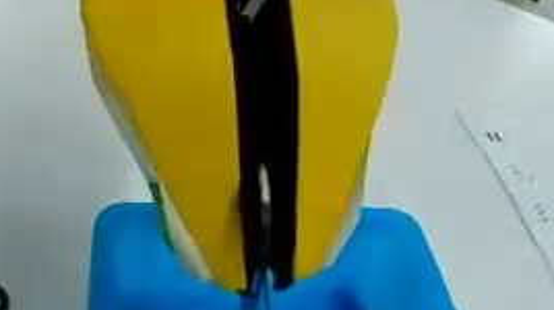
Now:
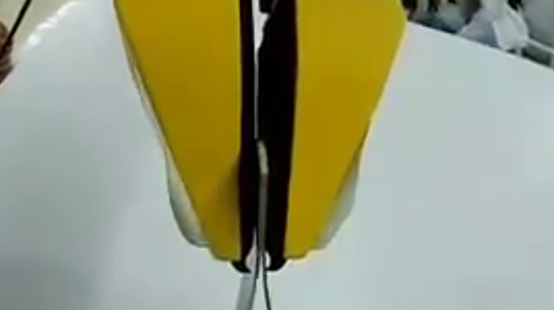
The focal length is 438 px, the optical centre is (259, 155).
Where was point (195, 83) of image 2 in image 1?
moved
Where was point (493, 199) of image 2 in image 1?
hidden
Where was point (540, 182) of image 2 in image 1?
[395, 80]
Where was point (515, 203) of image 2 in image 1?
hidden
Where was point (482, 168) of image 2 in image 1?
hidden
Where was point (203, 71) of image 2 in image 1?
moved
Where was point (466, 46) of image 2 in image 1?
out of view
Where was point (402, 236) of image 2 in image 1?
hidden
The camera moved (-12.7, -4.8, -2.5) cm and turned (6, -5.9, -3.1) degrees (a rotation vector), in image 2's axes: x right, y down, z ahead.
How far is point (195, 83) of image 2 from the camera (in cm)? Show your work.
In image 1: it moved, so can't triangulate
Estimated depth ≈ 7.1 cm
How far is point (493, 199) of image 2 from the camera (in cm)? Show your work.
In image 1: hidden, so can't triangulate
Estimated depth ≈ 33.5 cm
